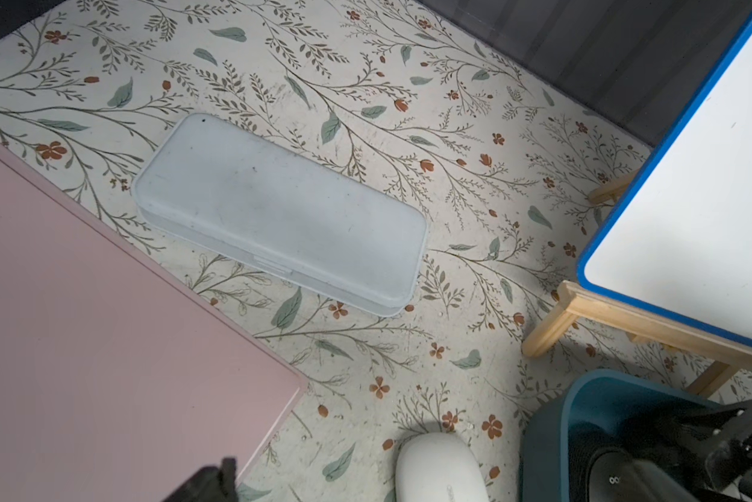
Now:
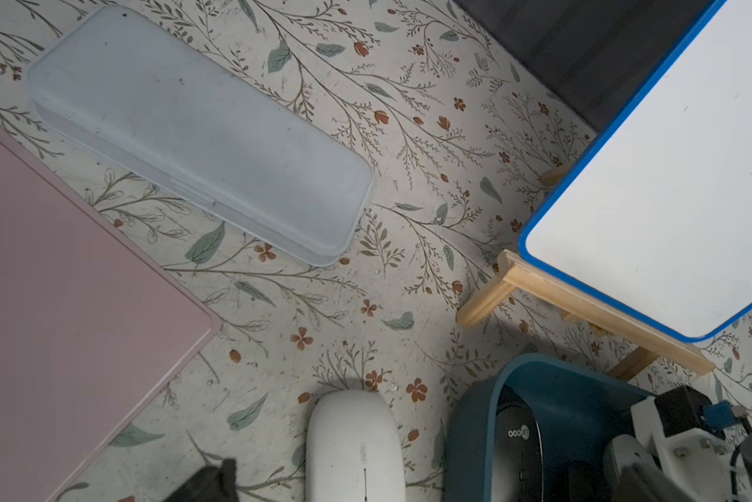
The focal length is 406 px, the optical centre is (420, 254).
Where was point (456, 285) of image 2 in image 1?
[517, 317]
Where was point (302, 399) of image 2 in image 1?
[387, 445]
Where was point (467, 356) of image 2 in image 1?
[537, 388]
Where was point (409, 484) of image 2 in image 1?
out of view
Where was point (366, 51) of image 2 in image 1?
[405, 106]
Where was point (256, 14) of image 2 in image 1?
[306, 93]
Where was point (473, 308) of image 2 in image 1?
[538, 338]
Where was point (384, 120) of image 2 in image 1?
[429, 168]
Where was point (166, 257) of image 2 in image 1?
[255, 326]
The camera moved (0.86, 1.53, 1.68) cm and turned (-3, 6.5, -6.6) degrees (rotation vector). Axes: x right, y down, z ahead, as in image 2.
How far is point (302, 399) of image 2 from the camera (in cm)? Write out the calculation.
Same point in image 1: (387, 445)
Lens distortion: small, but non-square pixels can throw off triangulation
Depth by eye: about 26.3 cm
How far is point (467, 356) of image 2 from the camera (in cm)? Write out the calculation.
Same point in image 1: (537, 388)
Lens distortion: small, but non-square pixels can throw off triangulation
Depth by eye: about 33.9 cm
